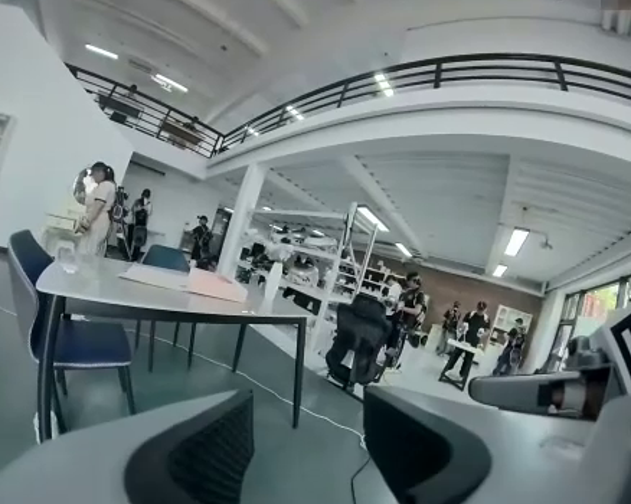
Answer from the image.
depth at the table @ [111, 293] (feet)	1.6
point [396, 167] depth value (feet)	9.5
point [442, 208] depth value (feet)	11.4
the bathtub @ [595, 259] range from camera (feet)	Bathtub not found.
